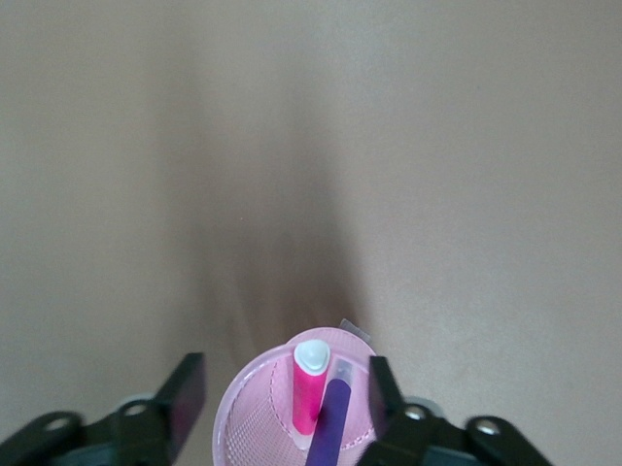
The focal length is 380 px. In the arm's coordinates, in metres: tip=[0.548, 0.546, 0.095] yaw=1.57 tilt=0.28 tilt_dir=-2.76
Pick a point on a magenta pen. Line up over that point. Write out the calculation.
Magenta pen: pixel (308, 392)
Where the gripper would land: (289, 370)
Error right in the picture ≈ 0.007 m
Error up in the picture ≈ -0.012 m
Picture right, in the arm's axes = (cos(yaw), sin(yaw)) = (cos(1.57), sin(1.57)) = (0.001, 1.000)
Picture up, in the arm's axes = (-sin(yaw), cos(yaw)) = (-1.000, 0.001)
Move = error right × picture right + error up × picture up = 0.007 × (0.001, 1.000) + (-0.012) × (-1.000, 0.001) = (0.012, 0.007) m
Goal = tip + move = (0.548, 0.546) + (0.012, 0.007) = (0.560, 0.553) m
Length of the move = √(0.012² + 0.007²) = 0.014 m
Lined up to begin with (within 0.02 m)? 0.014 < 0.02, so yes
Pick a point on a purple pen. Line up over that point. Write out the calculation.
Purple pen: pixel (330, 432)
Where the gripper would land: (289, 370)
Error right in the picture ≈ 0.016 m
Error up in the picture ≈ -0.036 m
Picture right, in the arm's axes = (cos(yaw), sin(yaw)) = (cos(1.57), sin(1.57)) = (0.001, 1.000)
Picture up, in the arm's axes = (-sin(yaw), cos(yaw)) = (-1.000, 0.001)
Move = error right × picture right + error up × picture up = 0.016 × (0.001, 1.000) + (-0.036) × (-1.000, 0.001) = (0.036, 0.016) m
Goal = tip + move = (0.548, 0.546) + (0.036, 0.016) = (0.584, 0.562) m
Length of the move = √(0.036² + 0.016²) = 0.039 m
Lined up to begin with (within 0.02 m)? 0.039 ≥ 0.02, so no
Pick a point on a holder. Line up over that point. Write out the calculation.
Holder: pixel (248, 413)
Where the gripper would land: (289, 370)
Error right in the picture ≈ -0.024 m
Error up in the picture ≈ -0.025 m
Picture right, in the arm's axes = (cos(yaw), sin(yaw)) = (cos(1.57), sin(1.57)) = (0.001, 1.000)
Picture up, in the arm's axes = (-sin(yaw), cos(yaw)) = (-1.000, 0.001)
Move = error right × picture right + error up × picture up = -0.024 × (0.001, 1.000) + (-0.025) × (-1.000, 0.001) = (0.025, -0.024) m
Goal = tip + move = (0.548, 0.546) + (0.025, -0.024) = (0.573, 0.522) m
Length of the move = √(0.025² + (-0.024)²) = 0.035 m
Lined up to begin with (within 0.02 m)? 0.035 ≥ 0.02, so no
